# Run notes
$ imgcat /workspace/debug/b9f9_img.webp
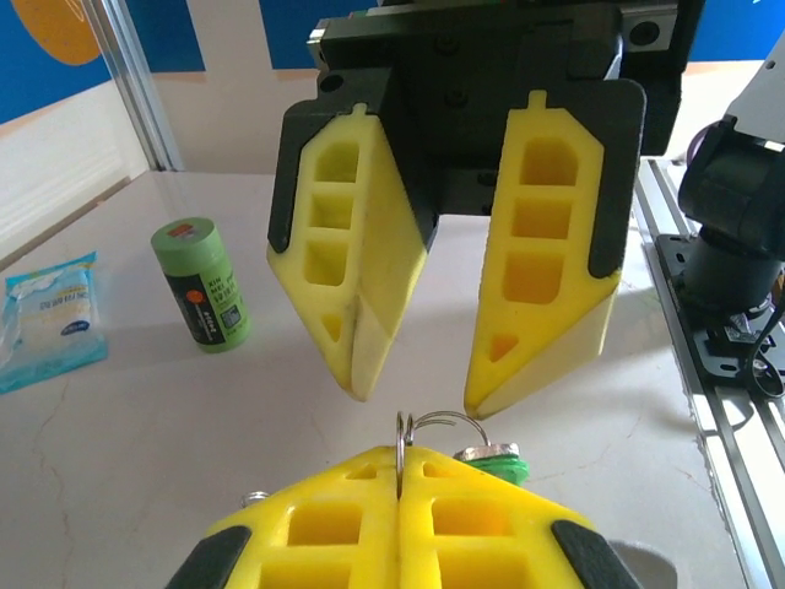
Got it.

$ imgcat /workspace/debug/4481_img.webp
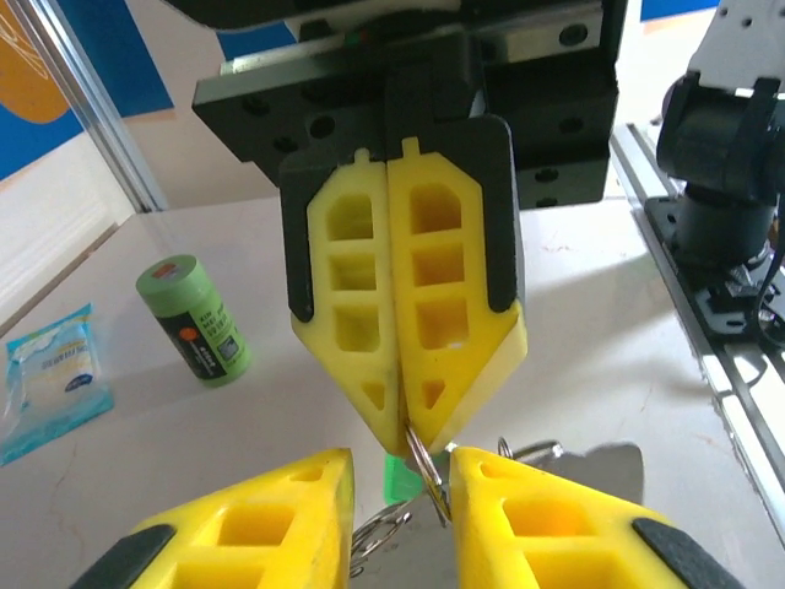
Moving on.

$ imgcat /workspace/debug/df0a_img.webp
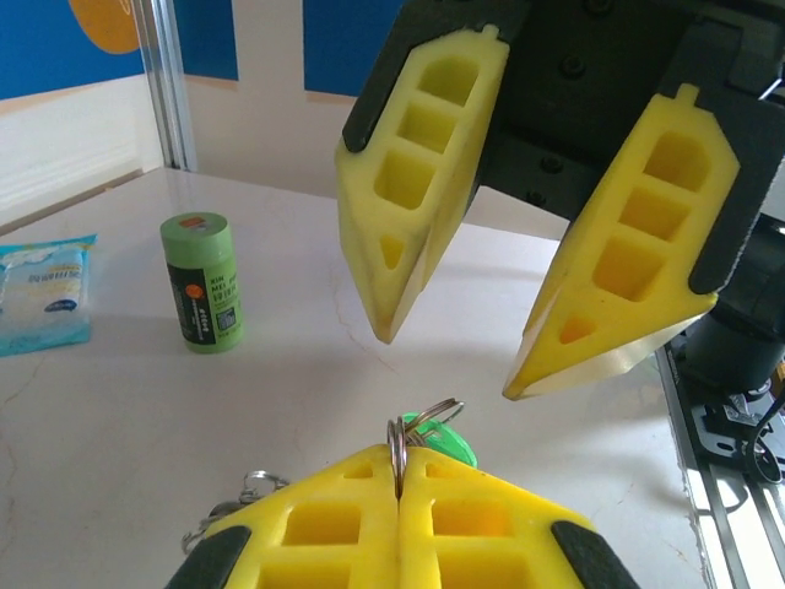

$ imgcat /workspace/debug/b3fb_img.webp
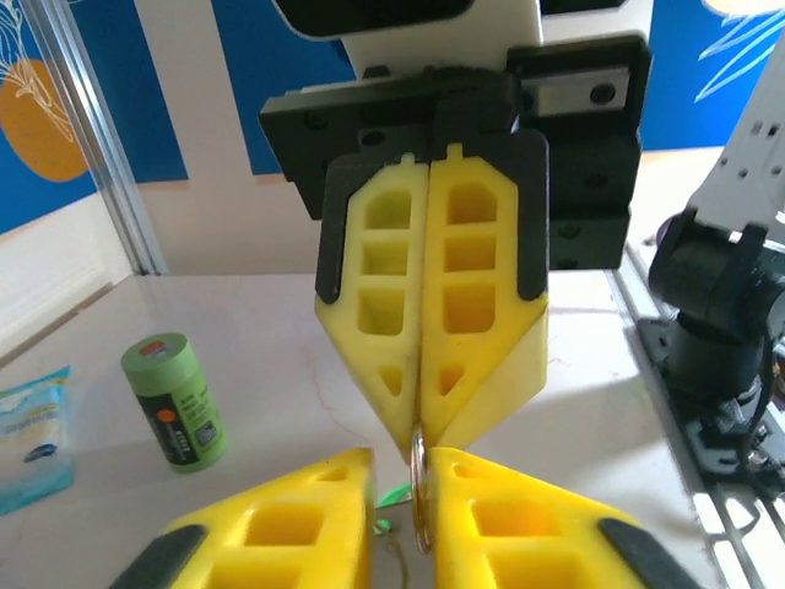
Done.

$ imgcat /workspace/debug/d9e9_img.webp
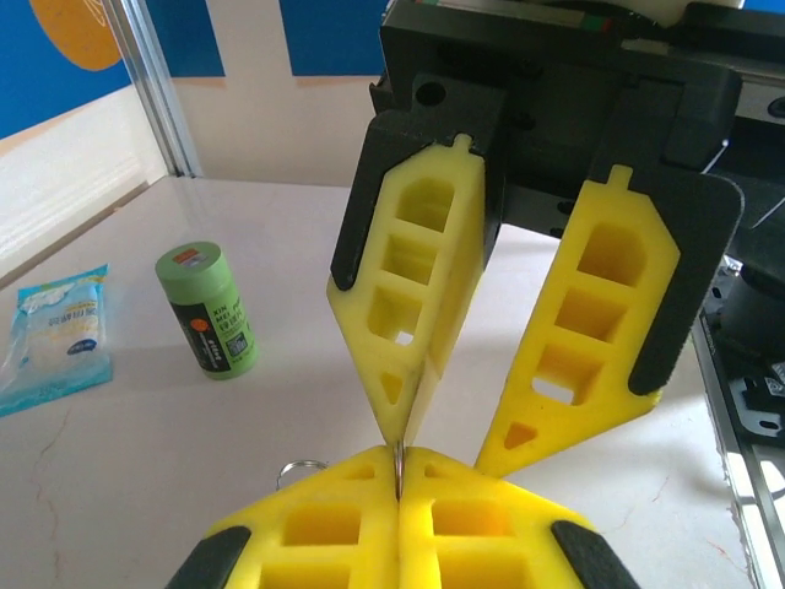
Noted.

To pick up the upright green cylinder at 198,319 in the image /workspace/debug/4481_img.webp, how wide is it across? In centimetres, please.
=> Roughly 4.8 centimetres.
